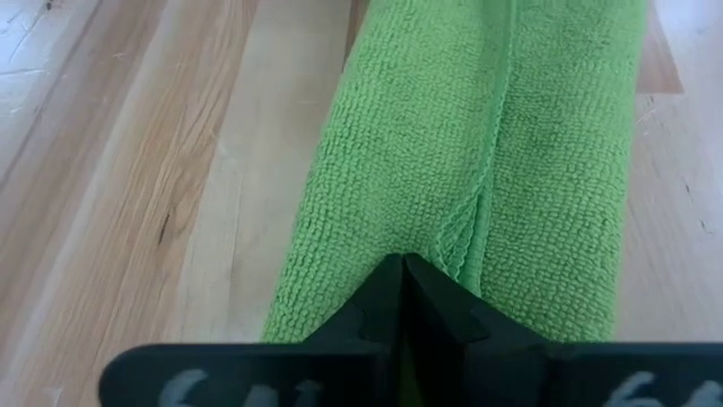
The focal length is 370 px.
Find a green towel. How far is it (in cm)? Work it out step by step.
Pixel: (468, 174)
Edges: (312, 170), (626, 170)
Size in pixels = 626 - 312 = 314 px
Physical size ≈ 8.9 cm
Depth = focal length × physical size / size in pixels = 370 × 8.9 / 314 = 10.5 cm
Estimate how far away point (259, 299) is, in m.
0.12
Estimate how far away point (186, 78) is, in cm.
14.8
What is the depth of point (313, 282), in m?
0.09
